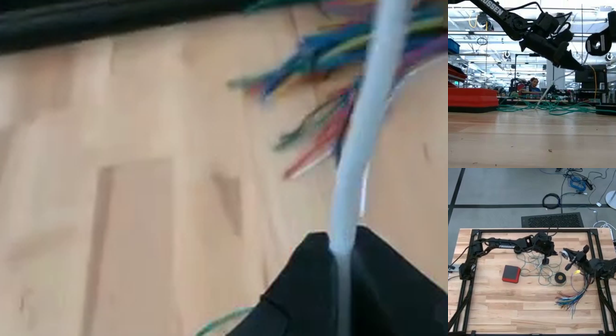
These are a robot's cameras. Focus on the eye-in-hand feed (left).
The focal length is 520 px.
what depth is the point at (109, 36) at 38.5cm
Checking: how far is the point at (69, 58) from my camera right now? 37.7cm
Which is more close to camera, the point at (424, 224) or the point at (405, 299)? the point at (405, 299)
